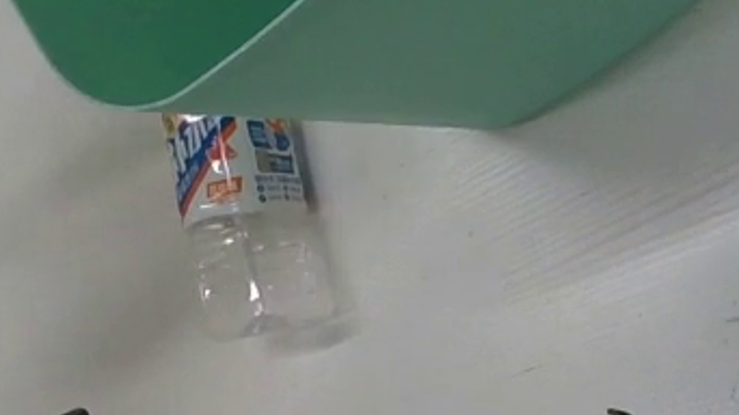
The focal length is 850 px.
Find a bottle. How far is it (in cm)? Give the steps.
Location: (240, 189)
Endpoints: (188, 231), (307, 207)
Size in pixels = sqrt((307 - 188)**2 + (231 - 207)**2) = 121 px
True size ~ 7.0 cm
Distance from the camera = focal length * true size / size in pixels = 850 * 7.0 / 121 = 49.2 cm
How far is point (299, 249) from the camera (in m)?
0.501
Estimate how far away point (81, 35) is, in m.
0.261
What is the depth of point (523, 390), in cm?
46.6
